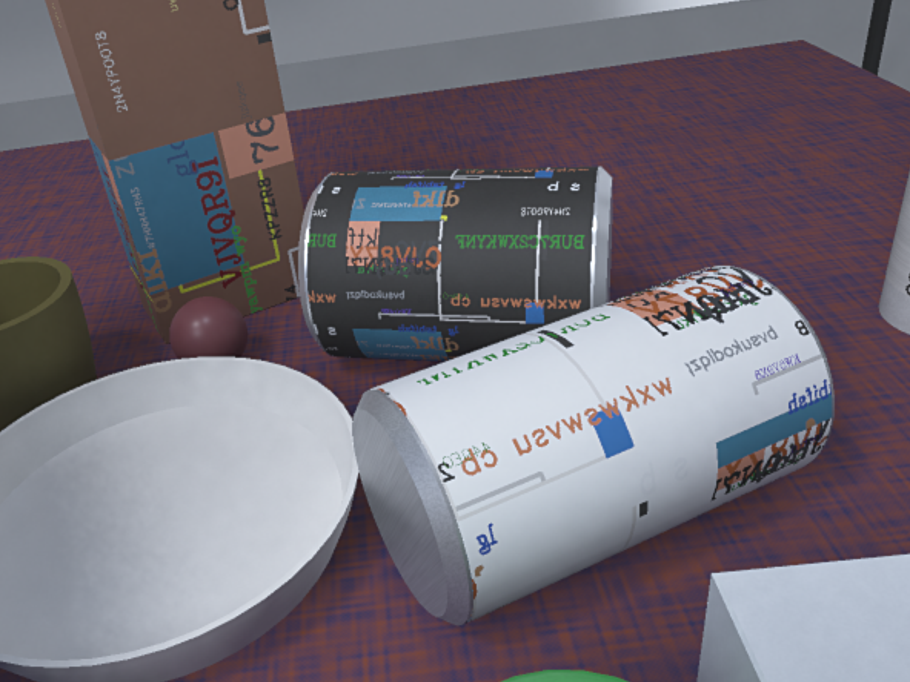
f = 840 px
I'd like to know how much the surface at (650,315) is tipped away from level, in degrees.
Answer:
1°
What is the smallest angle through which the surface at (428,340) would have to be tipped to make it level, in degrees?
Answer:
72°
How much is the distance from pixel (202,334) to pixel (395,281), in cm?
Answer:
8.6 centimeters
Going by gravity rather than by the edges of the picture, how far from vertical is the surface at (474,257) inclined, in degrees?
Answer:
34°
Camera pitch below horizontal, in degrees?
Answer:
33°
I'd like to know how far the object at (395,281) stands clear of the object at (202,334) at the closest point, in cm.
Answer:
3.3 centimeters
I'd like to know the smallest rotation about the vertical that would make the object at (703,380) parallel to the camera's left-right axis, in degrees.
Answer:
28°
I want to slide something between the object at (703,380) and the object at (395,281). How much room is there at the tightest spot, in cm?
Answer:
1.0 centimeters
